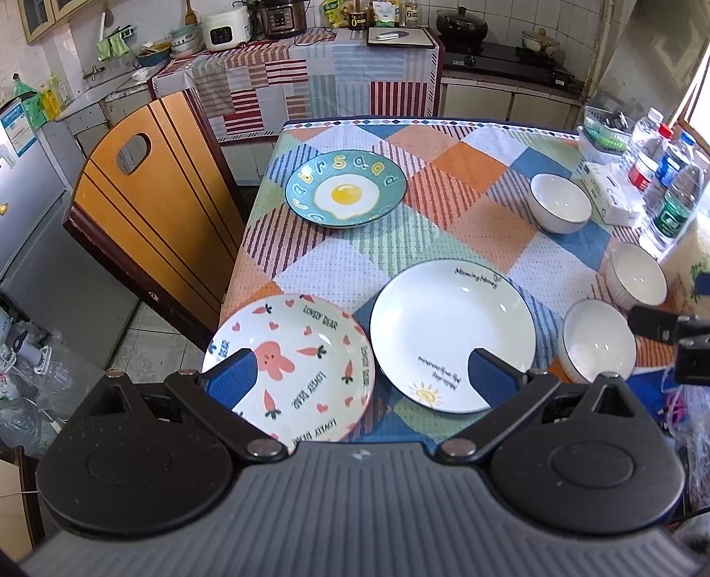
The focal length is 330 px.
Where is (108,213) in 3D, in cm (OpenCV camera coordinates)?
(-39.3, -9.5, 40.4)

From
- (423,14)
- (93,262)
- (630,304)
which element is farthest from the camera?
(423,14)

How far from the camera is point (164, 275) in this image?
534 millimetres

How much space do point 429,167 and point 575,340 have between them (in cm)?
39.7

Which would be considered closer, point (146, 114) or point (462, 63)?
point (146, 114)

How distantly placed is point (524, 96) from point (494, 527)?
1648 millimetres

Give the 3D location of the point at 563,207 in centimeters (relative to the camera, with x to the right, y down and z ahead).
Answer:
(34.8, -11.2, 47.9)

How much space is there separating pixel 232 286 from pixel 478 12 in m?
1.78

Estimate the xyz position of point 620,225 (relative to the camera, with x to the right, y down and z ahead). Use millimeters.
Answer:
(504, -92, 486)

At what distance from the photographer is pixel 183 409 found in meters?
0.07

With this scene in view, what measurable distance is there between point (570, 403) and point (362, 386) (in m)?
0.28

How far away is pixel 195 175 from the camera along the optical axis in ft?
2.05

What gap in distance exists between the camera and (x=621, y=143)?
518 millimetres

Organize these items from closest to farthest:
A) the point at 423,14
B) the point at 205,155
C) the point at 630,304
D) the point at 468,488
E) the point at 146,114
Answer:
1. the point at 468,488
2. the point at 630,304
3. the point at 146,114
4. the point at 205,155
5. the point at 423,14

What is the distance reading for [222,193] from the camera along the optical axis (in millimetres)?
711

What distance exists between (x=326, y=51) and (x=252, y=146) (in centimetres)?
61.6

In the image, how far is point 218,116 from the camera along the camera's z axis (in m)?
1.36

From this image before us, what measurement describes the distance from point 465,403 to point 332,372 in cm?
15.3

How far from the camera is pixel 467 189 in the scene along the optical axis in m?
0.55

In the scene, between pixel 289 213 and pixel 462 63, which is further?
pixel 462 63

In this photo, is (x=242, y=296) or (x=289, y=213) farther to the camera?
(x=289, y=213)

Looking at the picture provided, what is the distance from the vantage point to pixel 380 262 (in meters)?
0.47

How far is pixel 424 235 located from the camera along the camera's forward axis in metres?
0.49
